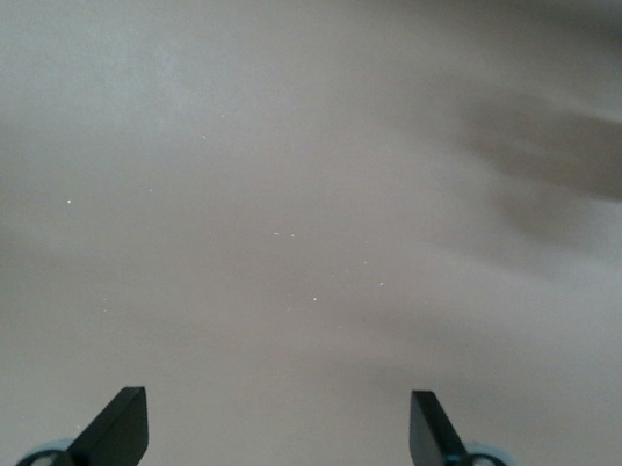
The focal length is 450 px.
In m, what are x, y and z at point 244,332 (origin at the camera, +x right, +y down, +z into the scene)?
(-0.088, 0.131, 0.592)

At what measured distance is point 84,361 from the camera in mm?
597

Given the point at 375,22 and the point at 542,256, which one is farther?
the point at 542,256

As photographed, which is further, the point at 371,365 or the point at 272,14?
the point at 371,365

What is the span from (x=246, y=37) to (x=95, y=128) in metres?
0.22

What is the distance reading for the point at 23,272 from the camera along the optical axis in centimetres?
58.2

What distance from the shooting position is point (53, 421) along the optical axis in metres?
0.61

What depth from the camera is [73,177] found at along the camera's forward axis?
22.29 inches

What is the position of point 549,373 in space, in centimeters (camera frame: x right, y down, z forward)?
(32.3, 19.1, 60.0)

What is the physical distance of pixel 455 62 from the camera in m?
0.55

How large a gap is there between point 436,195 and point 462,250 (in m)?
0.08

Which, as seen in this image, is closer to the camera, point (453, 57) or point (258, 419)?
point (453, 57)

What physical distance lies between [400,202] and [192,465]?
0.46 m

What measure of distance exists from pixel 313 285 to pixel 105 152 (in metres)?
0.31

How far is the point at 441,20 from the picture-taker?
21.39 inches

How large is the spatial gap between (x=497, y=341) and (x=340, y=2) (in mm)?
476

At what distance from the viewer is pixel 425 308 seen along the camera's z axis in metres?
0.59

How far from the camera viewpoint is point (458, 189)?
0.57 metres

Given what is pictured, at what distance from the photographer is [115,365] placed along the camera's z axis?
59.8cm

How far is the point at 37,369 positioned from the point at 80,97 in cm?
36.3

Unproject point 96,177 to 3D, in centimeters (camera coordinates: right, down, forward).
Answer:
(-27.0, -6.9, 56.6)
